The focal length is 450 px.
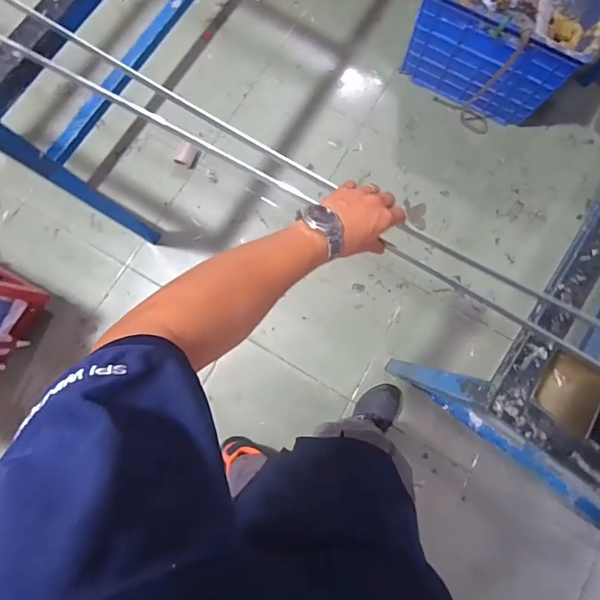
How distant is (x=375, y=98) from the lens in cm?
144.9

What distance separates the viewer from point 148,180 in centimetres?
149.0

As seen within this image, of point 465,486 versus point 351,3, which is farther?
point 351,3

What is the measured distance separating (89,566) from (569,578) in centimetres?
163.3

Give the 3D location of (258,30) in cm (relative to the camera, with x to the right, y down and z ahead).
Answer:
(-15.4, -100.0, 154.4)

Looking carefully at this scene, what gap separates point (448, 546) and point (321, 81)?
1.51m

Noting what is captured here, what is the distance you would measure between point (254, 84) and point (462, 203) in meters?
0.84

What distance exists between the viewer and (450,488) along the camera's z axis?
4.511 feet

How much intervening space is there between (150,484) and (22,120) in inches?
67.85

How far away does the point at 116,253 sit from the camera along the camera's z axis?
1.47 meters

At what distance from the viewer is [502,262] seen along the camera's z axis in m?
1.44

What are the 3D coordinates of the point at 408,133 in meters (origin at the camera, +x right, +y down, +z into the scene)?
(0.383, -0.591, 1.484)

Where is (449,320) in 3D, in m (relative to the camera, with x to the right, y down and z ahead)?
(0.482, 0.056, 1.420)

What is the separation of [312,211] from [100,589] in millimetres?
396

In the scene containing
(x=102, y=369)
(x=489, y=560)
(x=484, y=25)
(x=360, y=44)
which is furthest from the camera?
(x=360, y=44)

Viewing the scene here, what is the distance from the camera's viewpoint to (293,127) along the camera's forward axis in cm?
148.8

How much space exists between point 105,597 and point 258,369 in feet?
4.19

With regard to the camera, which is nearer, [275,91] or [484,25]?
[484,25]

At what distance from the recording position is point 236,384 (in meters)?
1.40

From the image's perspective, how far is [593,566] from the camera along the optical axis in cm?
136.9

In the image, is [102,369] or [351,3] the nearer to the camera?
[102,369]

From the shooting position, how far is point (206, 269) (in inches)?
15.59

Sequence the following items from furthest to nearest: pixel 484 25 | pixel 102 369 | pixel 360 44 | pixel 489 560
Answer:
1. pixel 360 44
2. pixel 489 560
3. pixel 484 25
4. pixel 102 369
